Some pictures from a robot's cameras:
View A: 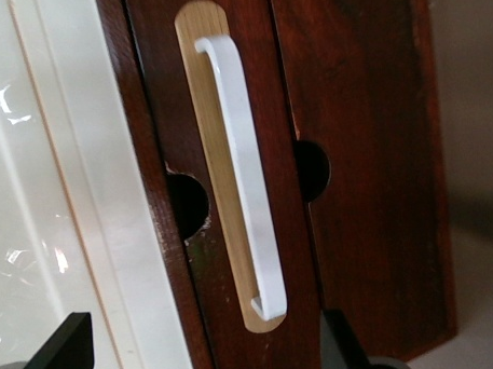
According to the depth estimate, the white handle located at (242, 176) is two hundred twenty-two millimetres from the camera.
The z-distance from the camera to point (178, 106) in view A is two hundred thirty-three millimetres.
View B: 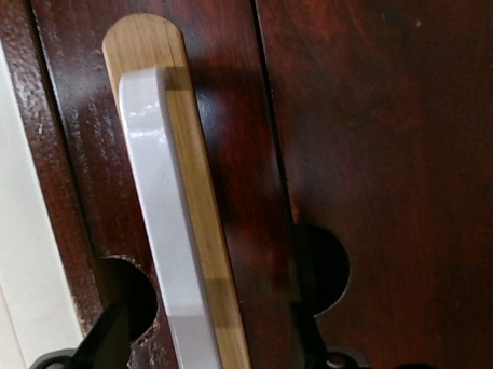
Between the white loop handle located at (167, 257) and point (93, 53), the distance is seventy-nine millimetres.
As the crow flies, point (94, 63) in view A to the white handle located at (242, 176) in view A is ninety-eight millimetres.
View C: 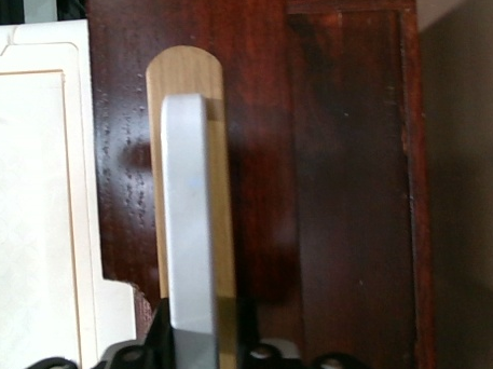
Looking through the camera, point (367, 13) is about two hundred seventy-seven millimetres away.
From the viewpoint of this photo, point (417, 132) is two hundred eighty-two millimetres away.
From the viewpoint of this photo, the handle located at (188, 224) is one hundred thirty-five millimetres away.
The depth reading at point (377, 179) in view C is two hundred eighty-eight millimetres.
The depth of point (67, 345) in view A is one hundred twenty-seven millimetres.
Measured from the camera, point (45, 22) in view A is two hundred two millimetres away.
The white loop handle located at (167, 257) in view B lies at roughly one hundred thirty-six millimetres from the camera.
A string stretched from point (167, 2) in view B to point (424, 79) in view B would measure ninety-seven millimetres.
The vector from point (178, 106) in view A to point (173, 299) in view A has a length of one hundred eighteen millimetres.
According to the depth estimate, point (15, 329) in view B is one hundred seventy-nine millimetres from the camera.
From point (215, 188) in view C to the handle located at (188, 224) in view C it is eighteen millimetres.
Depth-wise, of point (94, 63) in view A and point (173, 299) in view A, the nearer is point (94, 63) in view A.
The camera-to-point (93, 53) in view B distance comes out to one hundred forty-nine millimetres.
